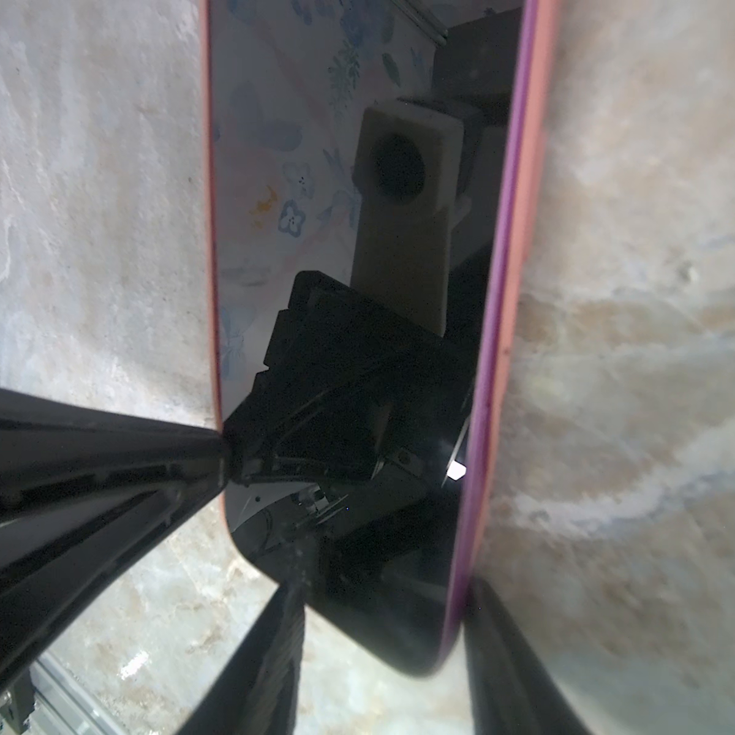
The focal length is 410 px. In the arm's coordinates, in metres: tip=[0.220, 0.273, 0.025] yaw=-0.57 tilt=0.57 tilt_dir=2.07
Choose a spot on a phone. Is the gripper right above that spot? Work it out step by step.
Phone: pixel (317, 218)
Where the gripper would land: (402, 570)
Error right in the picture ≈ -0.017 m
Error up in the picture ≈ 0.080 m
Picture right, in the arm's axes = (cos(yaw), sin(yaw)) = (cos(-0.57), sin(-0.57)) = (0.842, -0.540)
Picture up, in the arm's axes = (-sin(yaw), cos(yaw)) = (0.540, 0.842)
Move = error right × picture right + error up × picture up = -0.017 × (0.842, -0.540) + 0.080 × (0.540, 0.842) = (0.029, 0.077) m
New position = tip + move = (0.220, 0.273) + (0.029, 0.077) = (0.249, 0.350) m
Distance to move = √(0.029² + 0.077²) = 0.082 m
Lined up (within 0.02 m)? 0.082 ≥ 0.02, so no
